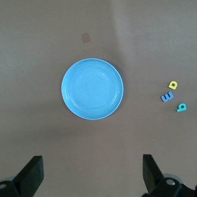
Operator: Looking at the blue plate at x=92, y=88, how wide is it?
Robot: Approximately 0.198 m.
